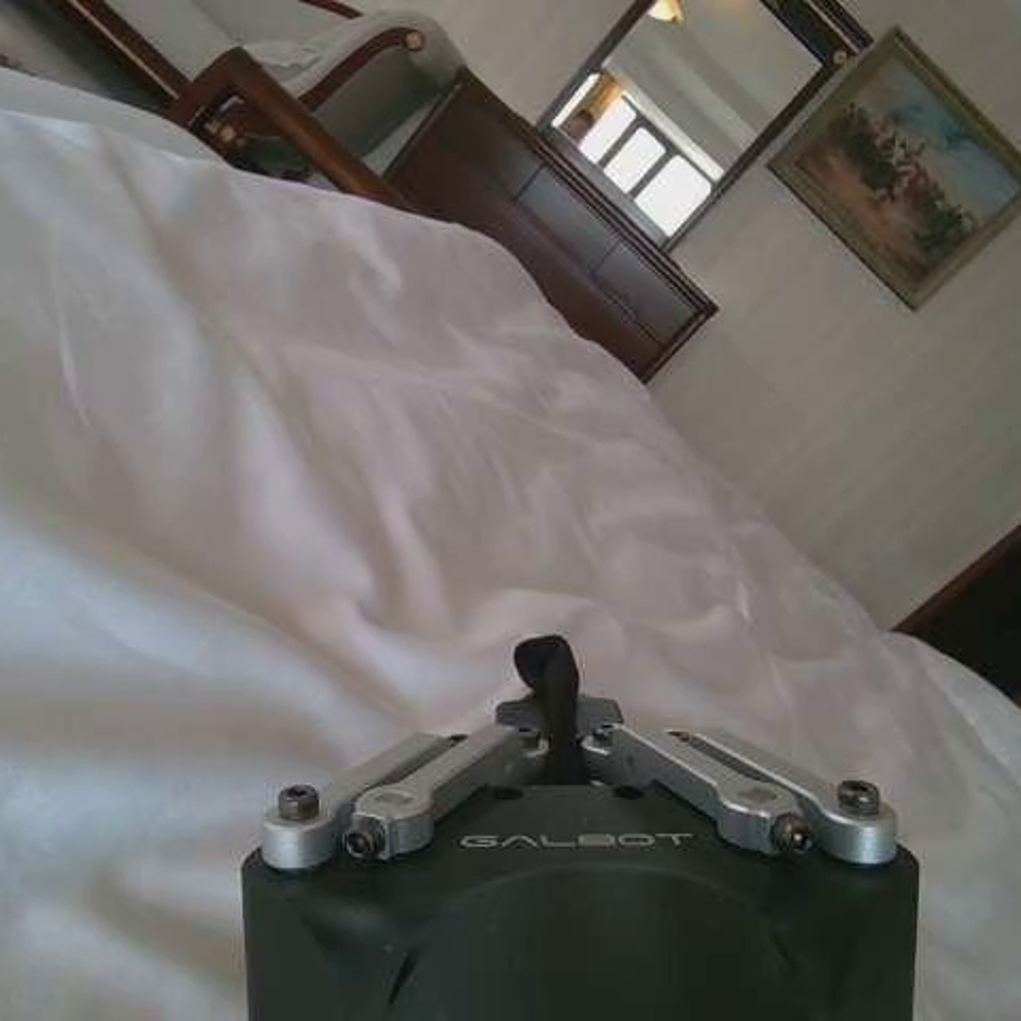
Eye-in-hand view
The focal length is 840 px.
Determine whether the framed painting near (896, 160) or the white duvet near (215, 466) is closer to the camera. The white duvet, I think.
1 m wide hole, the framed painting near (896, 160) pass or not Yes.
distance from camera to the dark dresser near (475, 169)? The camera is 2.82 m from the dark dresser near (475, 169).
